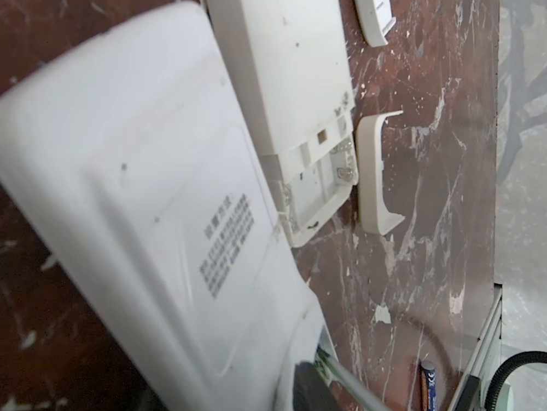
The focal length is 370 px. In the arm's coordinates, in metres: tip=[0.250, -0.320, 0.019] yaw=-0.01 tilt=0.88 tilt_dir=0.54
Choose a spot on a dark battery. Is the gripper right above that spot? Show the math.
Dark battery: at (430, 409)
Spot straight below the gripper: (222, 387)
Gap right in the picture ≈ 0.227 m
Gap up in the picture ≈ -0.120 m
Picture right, in the arm's axes = (cos(yaw), sin(yaw)) = (cos(-0.01), sin(-0.01)) = (1.000, -0.010)
Picture up, in the arm's axes = (-sin(yaw), cos(yaw)) = (0.010, 1.000)
Move = gap right · picture right + gap up · picture up = 0.227 · (1.000, -0.010) + (-0.120) · (0.010, 1.000) = (0.226, -0.122) m
New position = tip + move = (0.250, -0.320) + (0.226, -0.122) = (0.476, -0.442) m
Distance to move = √(0.226² + (-0.122)²) = 0.257 m
Lined up (within 0.02 m)? 0.257 ≥ 0.02, so no
